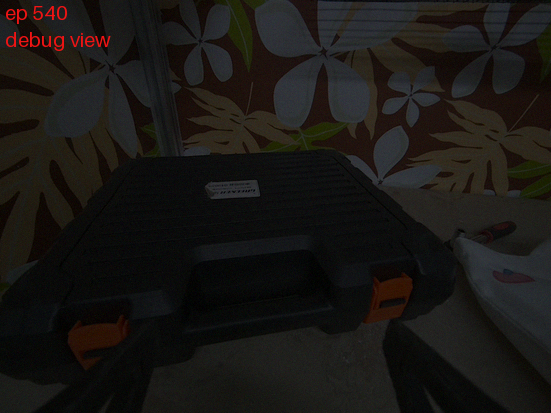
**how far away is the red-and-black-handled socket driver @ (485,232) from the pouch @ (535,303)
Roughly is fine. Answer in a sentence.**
From the pouch @ (535,303) to the red-and-black-handled socket driver @ (485,232) it is 14 centimeters.

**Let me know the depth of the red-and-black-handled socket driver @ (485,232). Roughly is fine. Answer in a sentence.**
The z-distance from the camera to the red-and-black-handled socket driver @ (485,232) is 33 centimeters.

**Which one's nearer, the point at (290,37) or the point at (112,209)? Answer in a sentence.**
Between the point at (290,37) and the point at (112,209), the one that comes first in depth is the point at (112,209).

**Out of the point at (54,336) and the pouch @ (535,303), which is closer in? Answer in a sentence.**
Between the point at (54,336) and the pouch @ (535,303), the one that comes first in depth is the point at (54,336).

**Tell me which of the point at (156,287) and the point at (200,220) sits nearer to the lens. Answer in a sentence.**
When the point at (156,287) and the point at (200,220) are compared by distance to the camera, the closer is the point at (156,287).

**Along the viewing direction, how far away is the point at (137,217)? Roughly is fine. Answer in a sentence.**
In camera coordinates, the point at (137,217) has a depth of 23 centimeters.

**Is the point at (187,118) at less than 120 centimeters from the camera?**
Yep

